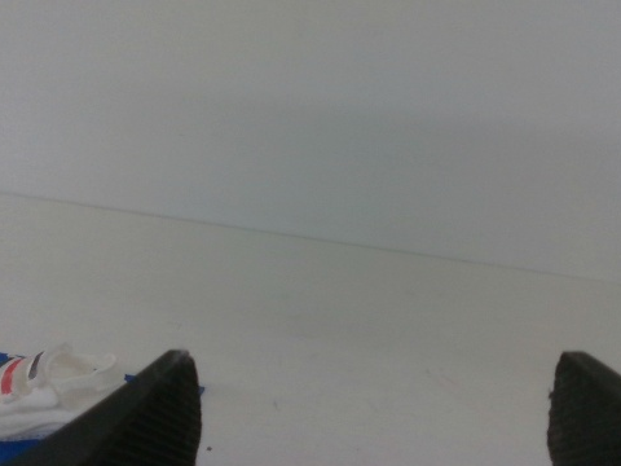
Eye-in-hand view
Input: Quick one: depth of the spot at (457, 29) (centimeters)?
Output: Close to 57.6 cm.
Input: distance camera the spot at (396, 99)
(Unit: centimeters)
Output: Around 61.6 cm.
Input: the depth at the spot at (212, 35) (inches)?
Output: Maybe 25.0 in.
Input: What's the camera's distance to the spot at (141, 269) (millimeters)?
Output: Maybe 612 mm.
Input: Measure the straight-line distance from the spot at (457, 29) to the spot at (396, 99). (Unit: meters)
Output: roughly 0.090 m
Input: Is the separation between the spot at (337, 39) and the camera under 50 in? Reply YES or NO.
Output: YES
